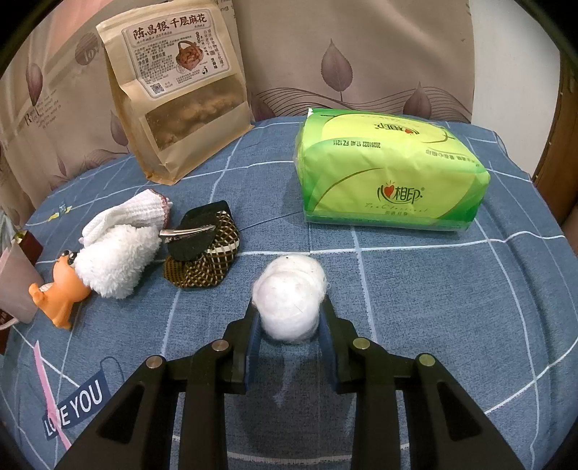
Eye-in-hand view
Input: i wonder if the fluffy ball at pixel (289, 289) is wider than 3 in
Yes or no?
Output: No
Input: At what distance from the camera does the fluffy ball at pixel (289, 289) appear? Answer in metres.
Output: About 0.10 m
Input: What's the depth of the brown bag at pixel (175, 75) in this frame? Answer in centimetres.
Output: About 18 cm
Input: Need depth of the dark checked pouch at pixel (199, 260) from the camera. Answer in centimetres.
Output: About 14 cm
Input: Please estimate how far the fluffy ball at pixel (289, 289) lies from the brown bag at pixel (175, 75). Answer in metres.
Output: About 0.27 m
